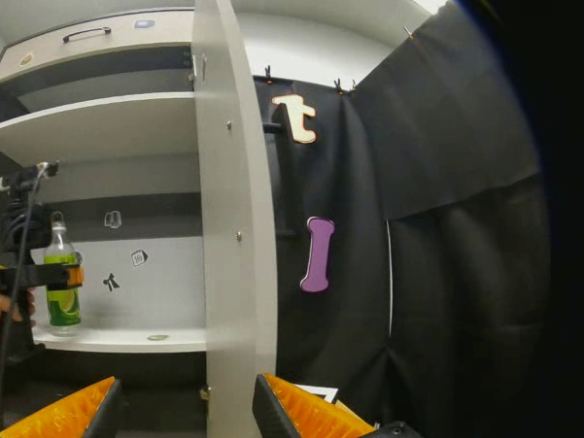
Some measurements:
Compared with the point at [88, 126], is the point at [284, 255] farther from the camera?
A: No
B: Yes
B: Yes
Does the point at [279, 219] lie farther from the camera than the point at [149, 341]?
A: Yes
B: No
A: Yes
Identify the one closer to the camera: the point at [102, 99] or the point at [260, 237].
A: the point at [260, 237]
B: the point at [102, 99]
A: the point at [260, 237]
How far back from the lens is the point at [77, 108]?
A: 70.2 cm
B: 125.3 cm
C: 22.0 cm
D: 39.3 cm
D: 39.3 cm
